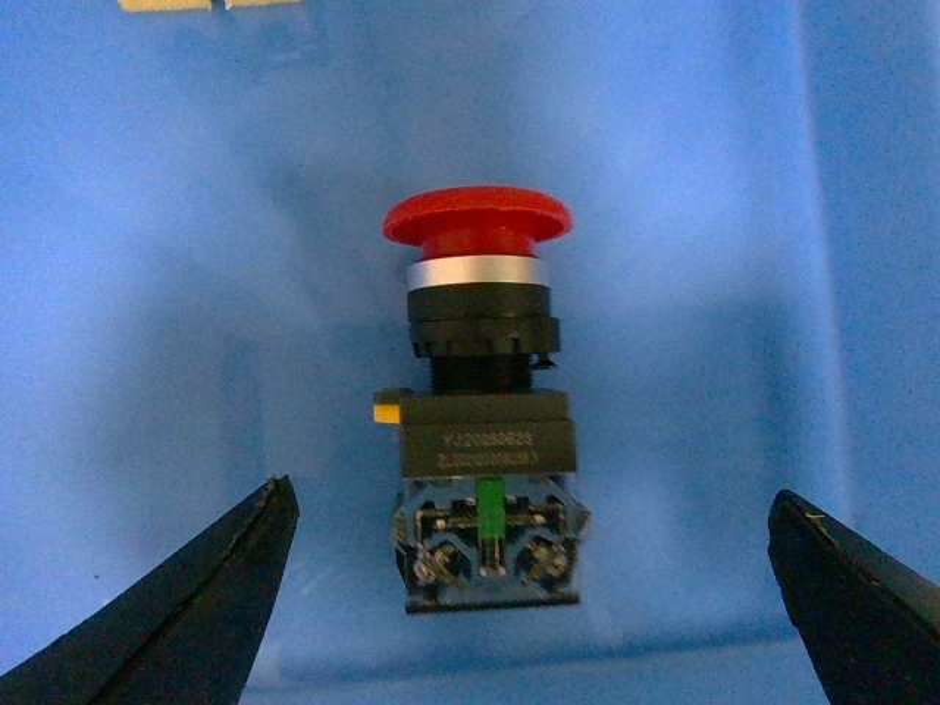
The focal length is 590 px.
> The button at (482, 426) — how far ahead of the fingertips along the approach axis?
Roughly 0.012 m ahead of the tips.
